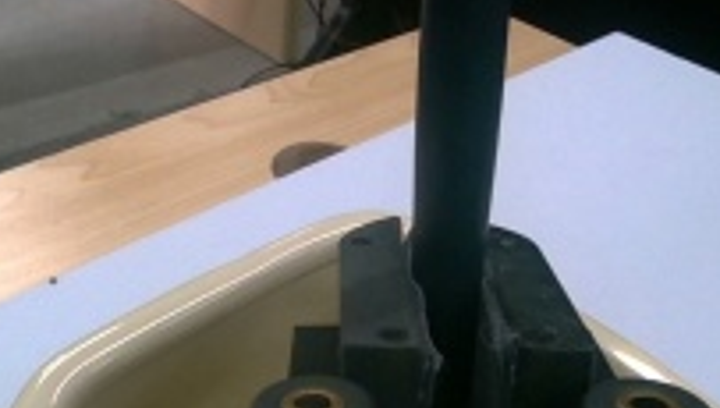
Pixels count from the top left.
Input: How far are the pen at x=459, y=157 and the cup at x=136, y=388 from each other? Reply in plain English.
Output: I'd say 6.0 centimeters.
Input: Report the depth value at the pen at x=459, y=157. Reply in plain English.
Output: Looks like 8.6 centimeters.
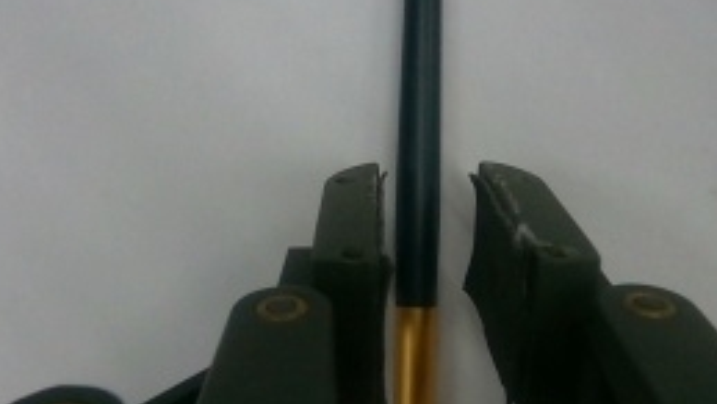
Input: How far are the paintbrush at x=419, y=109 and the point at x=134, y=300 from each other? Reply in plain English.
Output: I'd say 6.6 centimeters.
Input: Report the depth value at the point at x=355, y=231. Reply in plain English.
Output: Looks like 8.0 centimeters.
